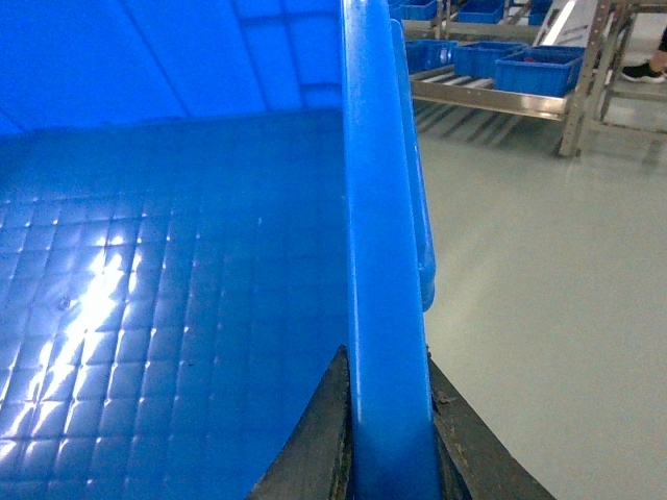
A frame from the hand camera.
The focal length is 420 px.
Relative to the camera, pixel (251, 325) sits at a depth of 254 millimetres.
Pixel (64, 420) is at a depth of 243 millimetres.
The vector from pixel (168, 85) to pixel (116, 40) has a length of 42 millimetres.
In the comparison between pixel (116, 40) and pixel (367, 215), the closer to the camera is pixel (367, 215).
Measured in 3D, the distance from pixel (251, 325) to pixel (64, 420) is 120 millimetres.
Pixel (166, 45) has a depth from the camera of 261 millimetres.
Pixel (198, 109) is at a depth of 314 millimetres.
